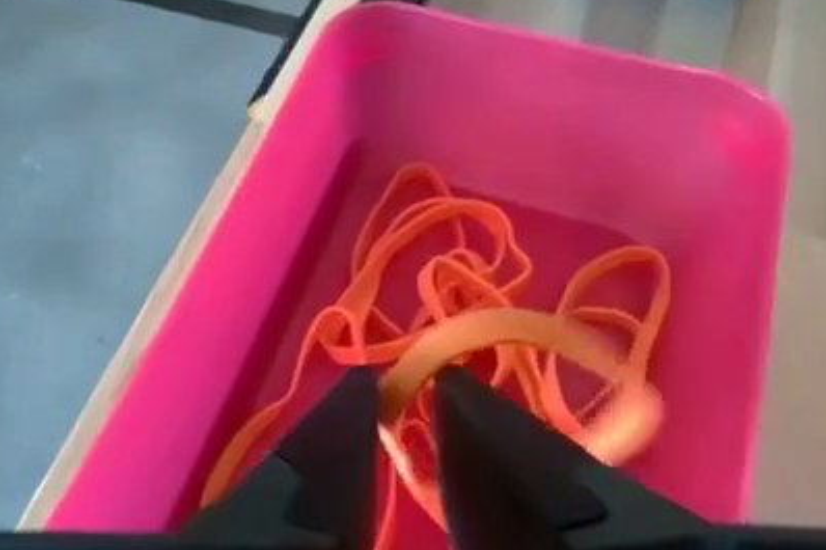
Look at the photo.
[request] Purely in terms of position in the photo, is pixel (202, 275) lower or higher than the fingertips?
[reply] Higher.
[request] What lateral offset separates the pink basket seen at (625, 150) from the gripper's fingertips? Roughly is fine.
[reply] Right by 7 centimeters.
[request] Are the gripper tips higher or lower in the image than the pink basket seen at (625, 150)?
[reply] Lower.
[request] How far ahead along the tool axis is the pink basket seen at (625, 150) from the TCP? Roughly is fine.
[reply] Approx. 11 centimeters.
